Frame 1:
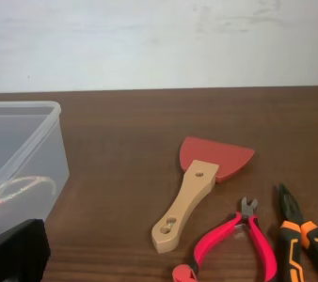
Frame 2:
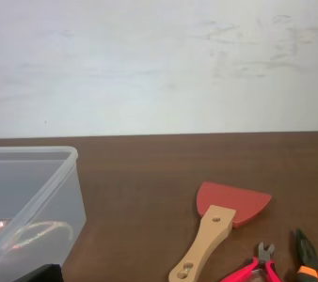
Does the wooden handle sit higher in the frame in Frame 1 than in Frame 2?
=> Yes
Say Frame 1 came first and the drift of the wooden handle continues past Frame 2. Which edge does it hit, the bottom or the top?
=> The bottom
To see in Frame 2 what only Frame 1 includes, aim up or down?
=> Down
